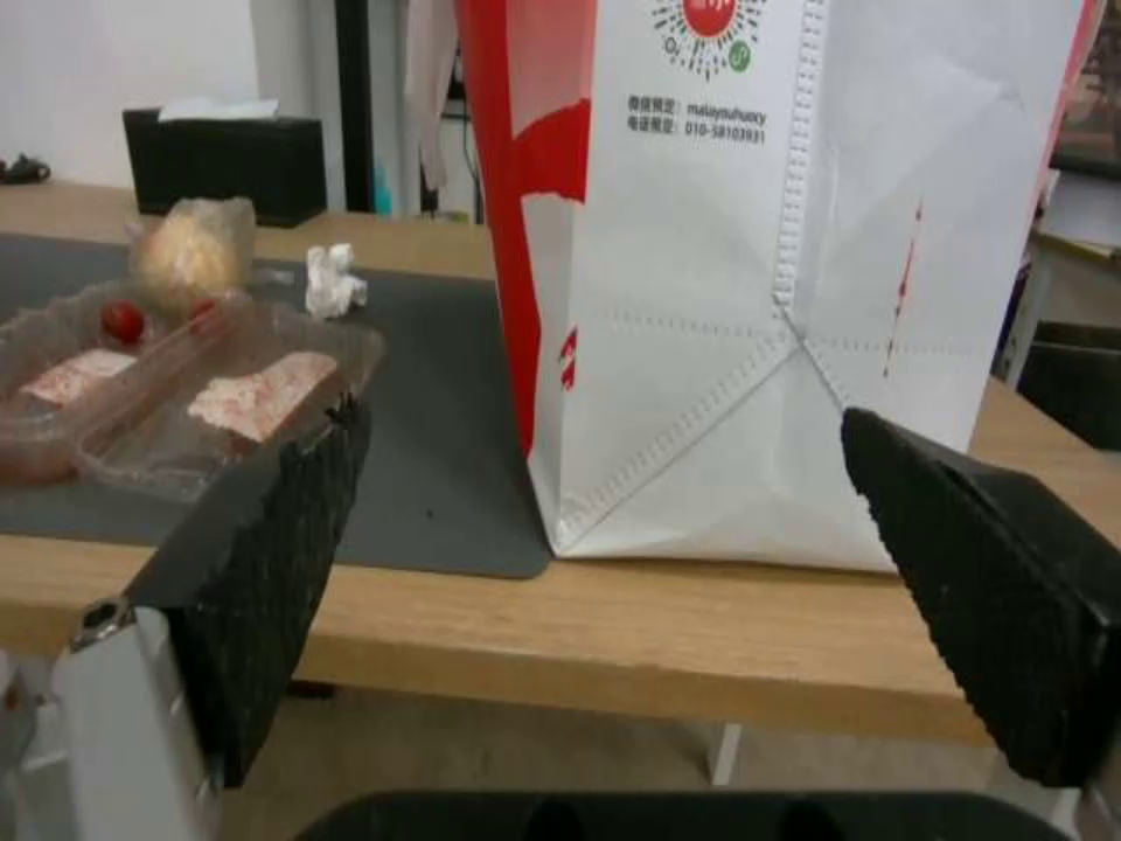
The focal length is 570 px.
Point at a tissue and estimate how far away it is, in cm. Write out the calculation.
Position in the image: (332, 279)
Endpoints: (306, 281), (364, 281)
Size in the image = 364 − 306 = 58 px
Physical size ≈ 5.3 cm
Distance = focal length × physical size ÷ size in the image = 570 × 5.3 ÷ 58 = 52.1 cm
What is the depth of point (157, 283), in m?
0.479
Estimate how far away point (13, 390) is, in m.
0.351
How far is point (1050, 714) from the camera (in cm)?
7.2
